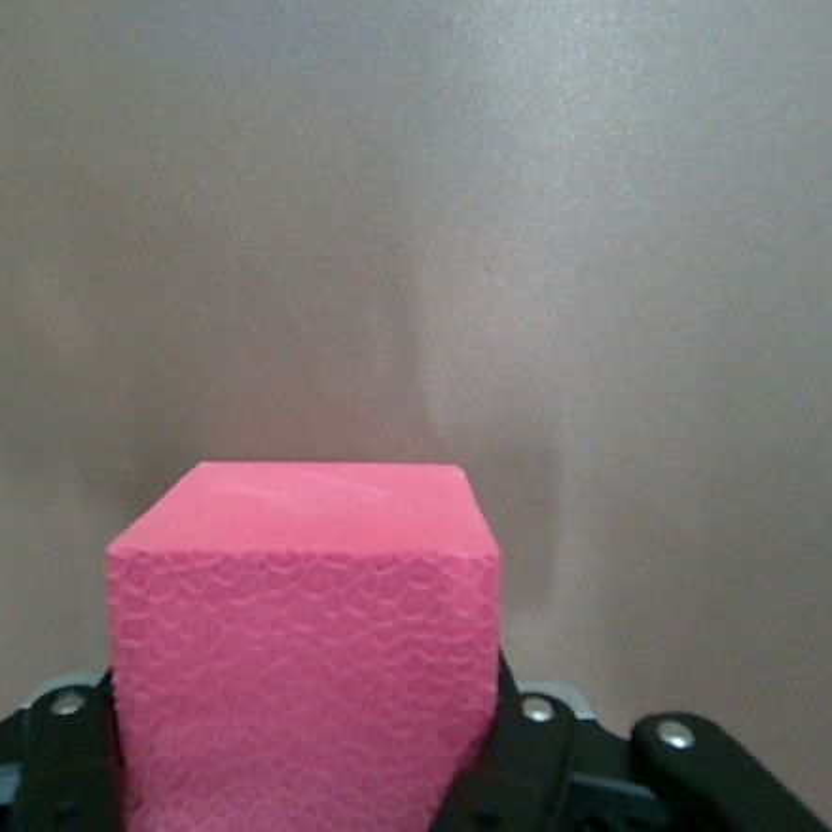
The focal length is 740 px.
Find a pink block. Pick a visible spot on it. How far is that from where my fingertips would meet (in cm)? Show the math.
Where the fingertips would meet: at (321, 662), depth: about 16.4 cm
Pink block: at (306, 609), depth: about 10.0 cm
Forward = object depth - fingertip depth = 10.0 - 16.4 = -6.4 cm
Right of the fingertips: about 0.2 cm
Down from the fingertips: about -3.2 cm
Total distance = sqrt(forward^2 + right^2 + down^2) = sqrt((-6.4)^2 + 0.2^2 + (-3.2)^2) = 7.2 cm
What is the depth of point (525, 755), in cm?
10.0
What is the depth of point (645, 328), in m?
0.160
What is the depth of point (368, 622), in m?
0.101
